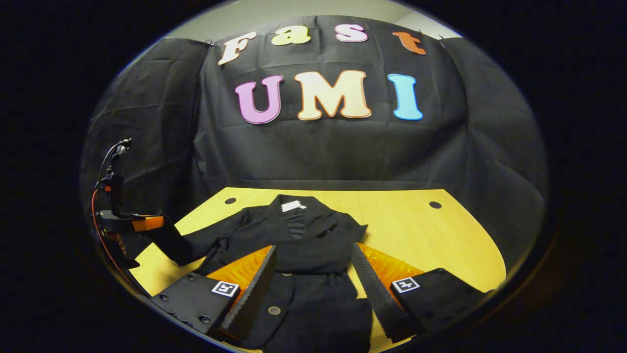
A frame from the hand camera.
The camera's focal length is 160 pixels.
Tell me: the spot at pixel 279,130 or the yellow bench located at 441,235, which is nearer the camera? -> The closer one is the yellow bench located at 441,235.
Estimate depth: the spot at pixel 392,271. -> 0.090 m from the camera.
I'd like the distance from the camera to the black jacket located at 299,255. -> About 0.325 m from the camera.
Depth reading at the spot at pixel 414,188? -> It's roughly 0.797 m from the lens.
